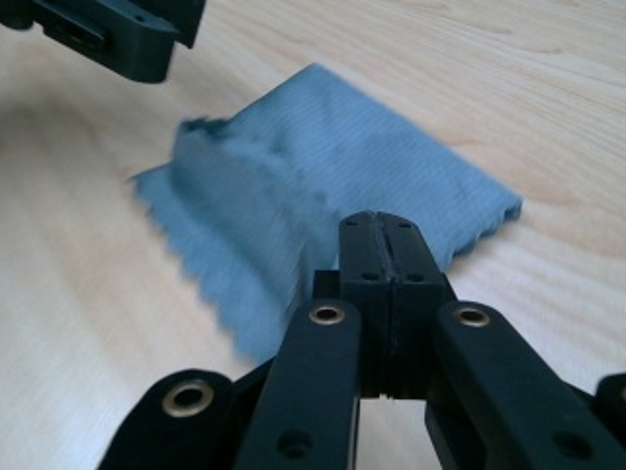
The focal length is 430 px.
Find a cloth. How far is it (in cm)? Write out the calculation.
Location: (337, 147)
Endpoints: (183, 261), (429, 136)
Apparent size = √((429 − 183)² + (261 − 136)²) = 276 px
Physical size ≈ 11.7 cm
Distance from the camera = focal length × physical size / apparent size = 430 × 11.7 / 276 = 18.2 cm
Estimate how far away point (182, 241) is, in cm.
17.2
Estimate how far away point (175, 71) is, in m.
0.25
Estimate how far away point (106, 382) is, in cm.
13.8
